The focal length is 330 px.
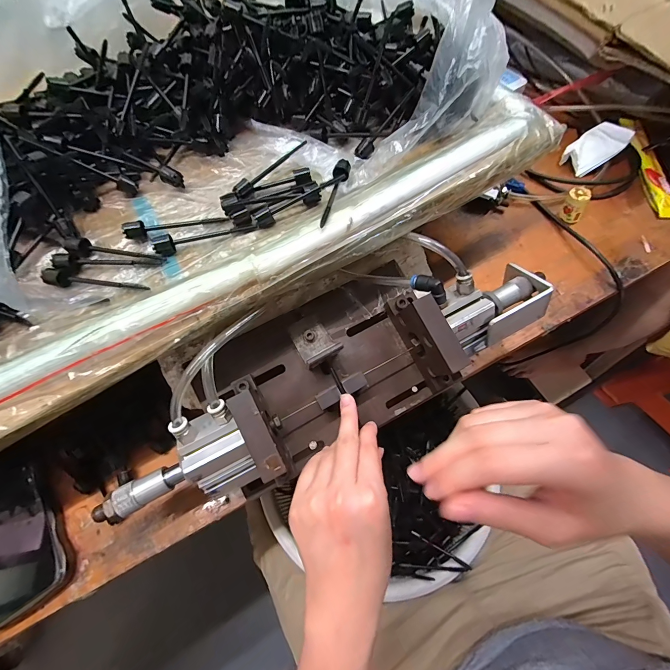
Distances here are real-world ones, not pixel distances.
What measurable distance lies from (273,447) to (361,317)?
16.1 cm

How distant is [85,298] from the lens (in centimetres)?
26.5

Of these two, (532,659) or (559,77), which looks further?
(559,77)

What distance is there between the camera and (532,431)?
182 millimetres

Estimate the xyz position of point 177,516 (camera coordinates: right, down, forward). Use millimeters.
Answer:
(-154, 178, 327)

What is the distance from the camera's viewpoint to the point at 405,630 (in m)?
0.40

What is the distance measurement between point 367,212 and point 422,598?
18.59 inches

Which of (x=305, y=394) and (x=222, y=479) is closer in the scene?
(x=222, y=479)

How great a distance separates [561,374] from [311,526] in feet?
3.06

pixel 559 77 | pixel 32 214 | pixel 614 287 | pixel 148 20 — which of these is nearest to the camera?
pixel 32 214

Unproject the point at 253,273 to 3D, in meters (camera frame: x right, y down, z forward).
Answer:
(-0.064, -0.048, 0.262)

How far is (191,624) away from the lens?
853 millimetres

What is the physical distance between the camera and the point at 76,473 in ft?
1.13

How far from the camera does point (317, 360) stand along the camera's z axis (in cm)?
29.6

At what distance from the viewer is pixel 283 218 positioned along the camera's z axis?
0.30 m

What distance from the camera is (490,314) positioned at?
0.31 meters

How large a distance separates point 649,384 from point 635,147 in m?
0.72

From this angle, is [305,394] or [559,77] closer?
[305,394]

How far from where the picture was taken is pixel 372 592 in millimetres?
223

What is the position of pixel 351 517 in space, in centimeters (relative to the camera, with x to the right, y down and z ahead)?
(1.1, 12.0, 21.9)

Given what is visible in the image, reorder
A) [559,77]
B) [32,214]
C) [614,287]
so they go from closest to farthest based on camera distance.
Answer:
[32,214] < [614,287] < [559,77]

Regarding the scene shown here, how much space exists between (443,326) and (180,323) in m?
0.21

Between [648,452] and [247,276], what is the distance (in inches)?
54.16
